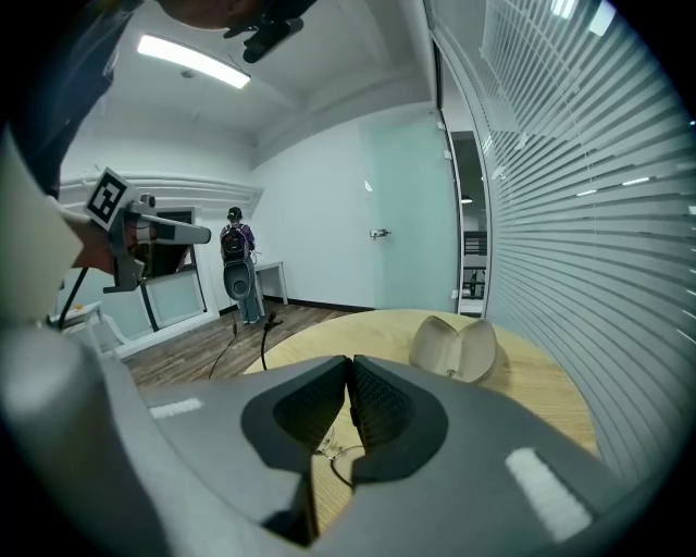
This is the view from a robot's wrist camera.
**Which lies at the greater depth: the spot at pixel 307,206 or the spot at pixel 302,292?
a) the spot at pixel 307,206 b) the spot at pixel 302,292**
b

**How far is the spot at pixel 425,225 from where the picture was taken?
a) 3.20 m b) 0.72 m c) 1.51 m d) 6.76 m**
c

**quick q: the spot at pixel 255,139 under 1.2 m from the cam?
a) Yes b) No**
b

**Is distance camera to the spot at pixel 456,217 smaller than 0.9 m?
a) Yes b) No**
b

**Tell me how far into the scene the spot at pixel 290,319 sits, measured from the camera.
a) 2.15 m b) 4.32 m c) 8.67 m d) 17.42 m**
a

**What's the distance to the spot at pixel 344,331 from the camera position?
a) 0.42 m b) 0.11 m c) 0.21 m**
a

**The spot at pixel 255,139 is how far from the spot at pixel 307,206?
a) 4.45 m b) 2.22 m**
b

